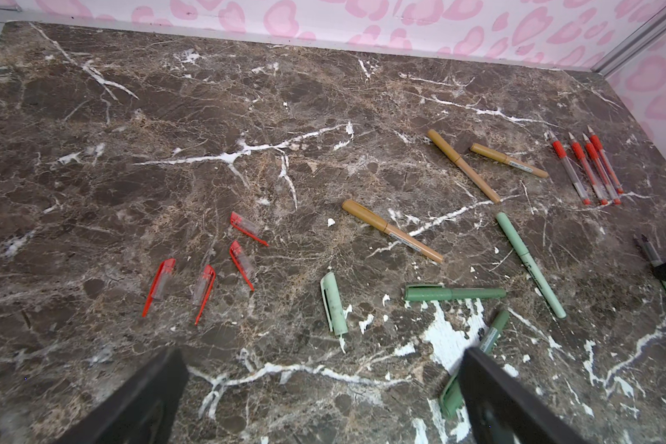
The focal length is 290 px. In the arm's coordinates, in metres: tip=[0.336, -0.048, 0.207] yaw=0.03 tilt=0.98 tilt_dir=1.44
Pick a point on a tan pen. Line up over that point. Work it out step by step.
Tan pen: pixel (353, 208)
Where the gripper would land: (266, 365)
Gap right in the picture ≈ 0.092 m
Gap up in the picture ≈ 0.155 m
Picture right, in the arm's axes = (cos(yaw), sin(yaw)) = (cos(0.03), sin(0.03)) = (1.000, 0.030)
Picture up, in the arm's axes = (-sin(yaw), cos(yaw)) = (-0.030, 1.000)
Move = gap right × picture right + gap up × picture up = 0.092 × (1.000, 0.030) + 0.155 × (-0.030, 1.000) = (0.087, 0.158) m
Goal = tip + move = (0.336, -0.048) + (0.087, 0.158) = (0.423, 0.110) m
Distance to move = √(0.087² + 0.158²) = 0.180 m
Lined up to begin with (within 0.02 m)? 0.180 ≥ 0.02, so no
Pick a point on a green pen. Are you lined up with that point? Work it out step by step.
Green pen: pixel (523, 252)
Where the gripper would land: (266, 365)
Gap right in the picture ≈ 0.329 m
Gap up in the picture ≈ 0.121 m
Picture right, in the arm's axes = (cos(yaw), sin(yaw)) = (cos(0.03), sin(0.03)) = (1.000, 0.030)
Picture up, in the arm's axes = (-sin(yaw), cos(yaw)) = (-0.030, 1.000)
Move = gap right × picture right + gap up × picture up = 0.329 × (1.000, 0.030) + 0.121 × (-0.030, 1.000) = (0.325, 0.131) m
Goal = tip + move = (0.336, -0.048) + (0.325, 0.131) = (0.661, 0.083) m
Distance to move = √(0.325² + 0.131²) = 0.350 m
Lined up (within 0.02 m)? 0.350 ≥ 0.02, so no
